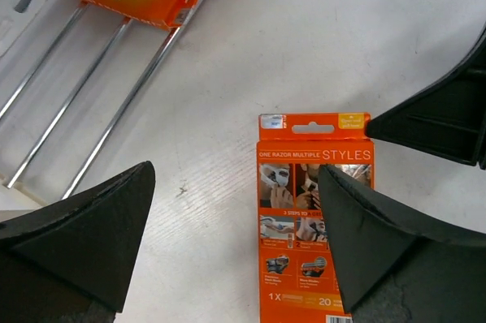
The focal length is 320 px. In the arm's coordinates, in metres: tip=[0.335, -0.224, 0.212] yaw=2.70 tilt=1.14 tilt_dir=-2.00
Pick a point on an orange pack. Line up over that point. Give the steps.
Orange pack: pixel (299, 286)
Going straight down, the gripper lands at: (250, 195)
Error right in the picture ≈ 0.043 m
Error up in the picture ≈ -0.076 m
Picture right, in the arm's axes = (cos(yaw), sin(yaw)) = (cos(2.70), sin(2.70)) = (-0.904, 0.427)
Picture up, in the arm's axes = (-sin(yaw), cos(yaw)) = (-0.427, -0.904)
Move = error right × picture right + error up × picture up = 0.043 × (-0.904, 0.427) + (-0.076) × (-0.427, -0.904) = (-0.006, 0.087) m
Target = tip + move = (0.335, -0.224) + (-0.006, 0.087) = (0.329, -0.137) m
Distance to move = √((-0.006)² + 0.087²) = 0.087 m
Lined up before moving (within 0.02 m)? 0.087 ≥ 0.02, so no
